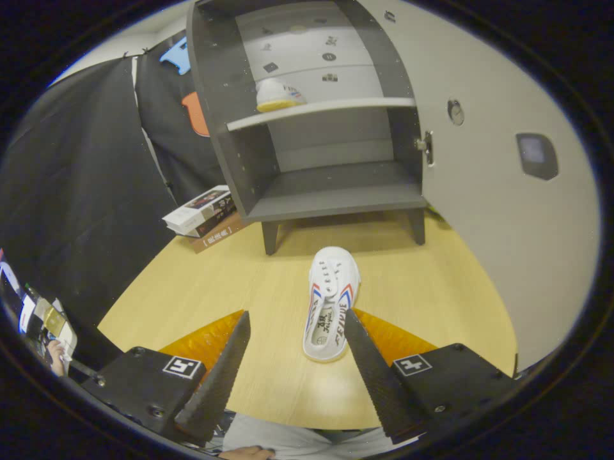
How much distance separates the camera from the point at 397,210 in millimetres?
559

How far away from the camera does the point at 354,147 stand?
544 millimetres

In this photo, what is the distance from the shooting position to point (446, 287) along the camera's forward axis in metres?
0.30

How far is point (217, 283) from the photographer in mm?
421

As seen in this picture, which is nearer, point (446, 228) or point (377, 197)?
point (377, 197)

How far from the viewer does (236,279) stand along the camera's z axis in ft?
1.38

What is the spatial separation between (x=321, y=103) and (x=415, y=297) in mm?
390

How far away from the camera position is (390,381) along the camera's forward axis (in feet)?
0.19

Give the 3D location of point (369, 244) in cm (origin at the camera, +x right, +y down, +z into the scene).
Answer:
(13.8, 3.5, 44.4)

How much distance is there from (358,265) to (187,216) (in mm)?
476

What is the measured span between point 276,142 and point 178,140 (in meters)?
0.58

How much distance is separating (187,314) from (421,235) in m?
0.52

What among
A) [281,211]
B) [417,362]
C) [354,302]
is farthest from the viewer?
[281,211]

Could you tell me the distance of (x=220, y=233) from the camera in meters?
0.59

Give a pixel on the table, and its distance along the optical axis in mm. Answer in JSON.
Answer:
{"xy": [183, 287], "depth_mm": 421}

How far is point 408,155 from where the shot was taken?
1.346ft

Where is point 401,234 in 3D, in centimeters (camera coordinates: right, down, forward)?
(22.3, 1.1, 45.8)

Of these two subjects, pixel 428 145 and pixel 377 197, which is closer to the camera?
pixel 428 145
